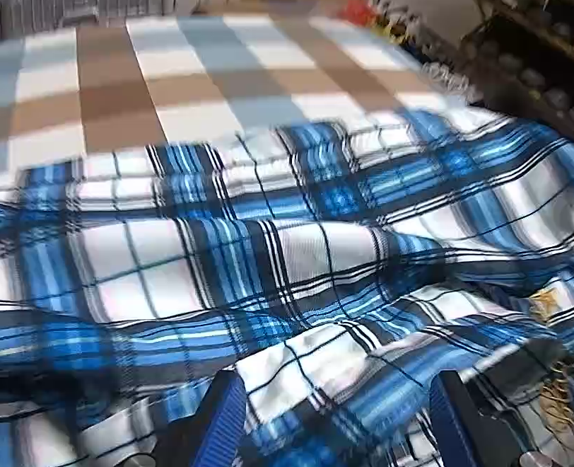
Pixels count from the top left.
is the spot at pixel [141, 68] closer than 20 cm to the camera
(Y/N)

N.

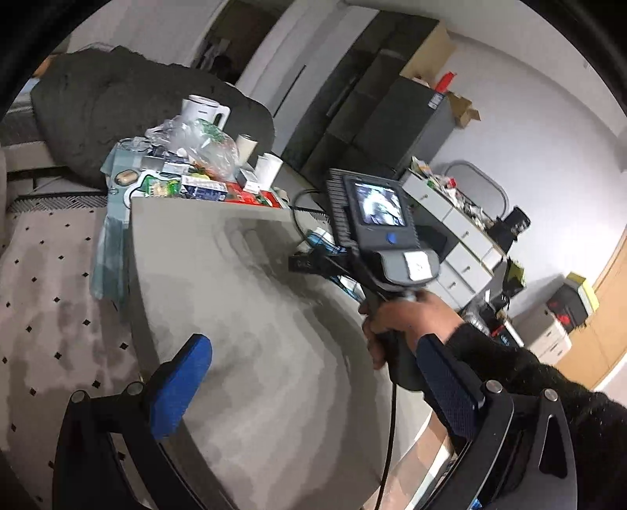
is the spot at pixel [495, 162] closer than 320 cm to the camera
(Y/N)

Y.

